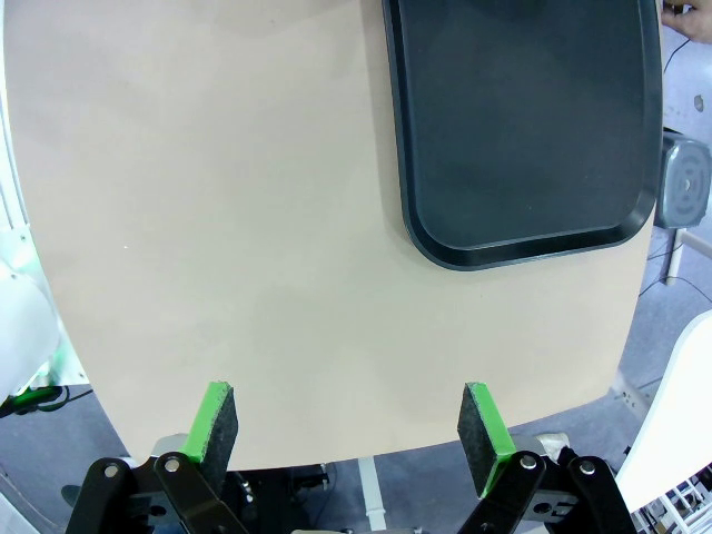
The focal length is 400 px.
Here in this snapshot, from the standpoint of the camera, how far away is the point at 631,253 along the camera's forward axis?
35.3cm

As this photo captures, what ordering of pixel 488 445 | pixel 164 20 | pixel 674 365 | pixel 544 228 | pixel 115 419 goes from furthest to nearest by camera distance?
pixel 674 365, pixel 115 419, pixel 544 228, pixel 164 20, pixel 488 445

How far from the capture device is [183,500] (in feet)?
0.23

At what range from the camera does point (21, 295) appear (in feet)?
1.26

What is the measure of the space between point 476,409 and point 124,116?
0.29 meters

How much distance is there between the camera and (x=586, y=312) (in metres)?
0.38

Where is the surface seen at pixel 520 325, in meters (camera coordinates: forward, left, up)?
(0.368, -0.159, -0.047)

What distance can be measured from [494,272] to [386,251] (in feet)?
0.33

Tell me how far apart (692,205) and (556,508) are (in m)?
1.24

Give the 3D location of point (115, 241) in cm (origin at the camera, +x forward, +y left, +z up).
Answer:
(28.3, 19.6, 2.9)

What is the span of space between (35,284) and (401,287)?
46.0cm

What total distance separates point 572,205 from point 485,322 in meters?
0.14

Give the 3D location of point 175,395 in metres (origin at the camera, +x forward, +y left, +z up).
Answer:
(0.352, 0.178, -0.115)

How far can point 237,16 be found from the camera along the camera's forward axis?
0.23 metres

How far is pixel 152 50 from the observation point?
0.23 m

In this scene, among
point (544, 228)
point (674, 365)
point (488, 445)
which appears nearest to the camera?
point (488, 445)

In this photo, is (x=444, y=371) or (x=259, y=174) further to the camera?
(x=444, y=371)

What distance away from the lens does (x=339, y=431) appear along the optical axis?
39.5 cm

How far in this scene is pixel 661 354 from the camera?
1679mm

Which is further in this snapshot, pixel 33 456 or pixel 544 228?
pixel 33 456

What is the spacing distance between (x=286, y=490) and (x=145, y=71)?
4.488 feet

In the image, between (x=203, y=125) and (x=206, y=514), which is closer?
(x=206, y=514)

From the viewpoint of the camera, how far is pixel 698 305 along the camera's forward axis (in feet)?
5.20
